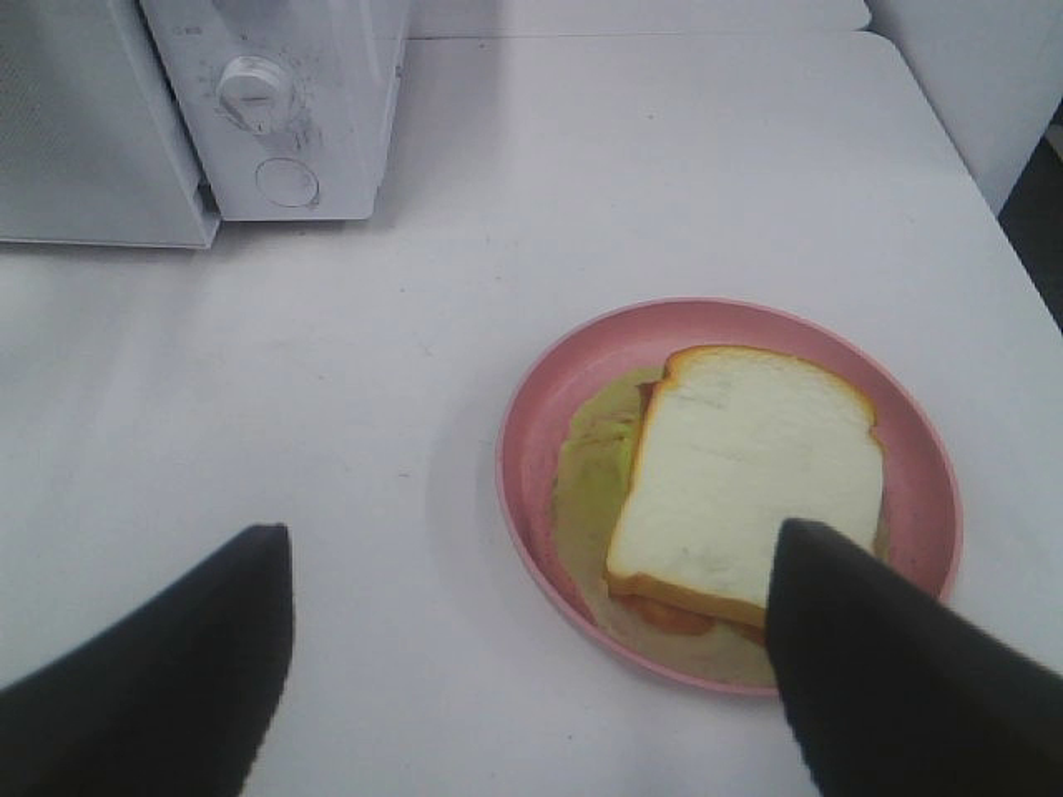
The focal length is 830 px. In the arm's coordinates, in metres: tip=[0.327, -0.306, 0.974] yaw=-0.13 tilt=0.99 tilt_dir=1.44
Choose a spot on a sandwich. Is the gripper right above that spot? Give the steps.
Sandwich: pixel (748, 475)
Spot straight below the gripper: below the picture
Error right in the picture ~ 0.100 m
Error up in the picture ~ 0.125 m
Picture right, in the arm's axes = (cos(yaw), sin(yaw)) = (cos(-0.13), sin(-0.13)) = (0.992, -0.130)
Picture up, in the arm's axes = (-sin(yaw), cos(yaw)) = (0.130, 0.992)
Move = error right * picture right + error up * picture up = 0.100 * (0.992, -0.130) + 0.125 * (0.130, 0.992) = (0.115, 0.111) m
Target = tip + move = (0.327, -0.306) + (0.115, 0.111) = (0.442, -0.195) m
Distance to move = sqrt(0.115**2 + 0.111**2) = 0.160 m
Lined up (within 0.02 m)? 0.160 >= 0.02, so no
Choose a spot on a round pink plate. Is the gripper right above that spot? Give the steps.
Round pink plate: pixel (729, 308)
Spot straight below the gripper: below the picture
Error right in the picture ~ 0.116 m
Error up in the picture ~ 0.241 m
Picture right, in the arm's axes = (cos(yaw), sin(yaw)) = (cos(-0.13), sin(-0.13)) = (0.992, -0.130)
Picture up, in the arm's axes = (-sin(yaw), cos(yaw)) = (0.130, 0.992)
Move = error right * picture right + error up * picture up = 0.116 * (0.992, -0.130) + 0.241 * (0.130, 0.992) = (0.146, 0.224) m
Target = tip + move = (0.327, -0.306) + (0.146, 0.224) = (0.473, -0.082) m
Distance to move = sqrt(0.146**2 + 0.224**2) = 0.267 m
Lined up (within 0.02 m)? 0.267 >= 0.02, so no
